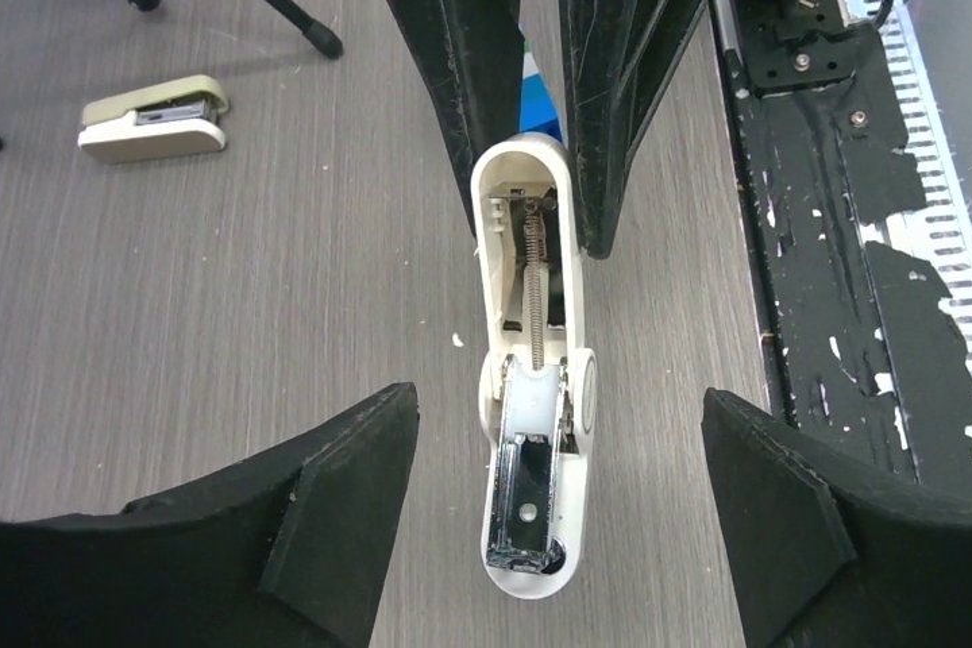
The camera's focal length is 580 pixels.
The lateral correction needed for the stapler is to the left.
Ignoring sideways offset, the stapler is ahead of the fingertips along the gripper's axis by 30.9cm.
